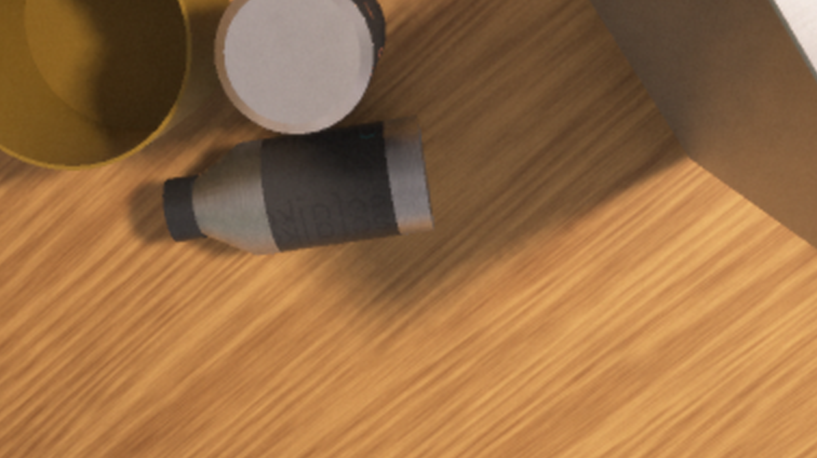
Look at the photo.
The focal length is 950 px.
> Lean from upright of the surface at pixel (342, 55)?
90°
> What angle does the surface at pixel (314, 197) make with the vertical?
86°
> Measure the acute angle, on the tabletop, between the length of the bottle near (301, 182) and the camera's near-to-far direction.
79°
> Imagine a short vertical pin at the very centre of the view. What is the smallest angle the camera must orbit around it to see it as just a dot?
15°
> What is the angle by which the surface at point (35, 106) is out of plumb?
1°
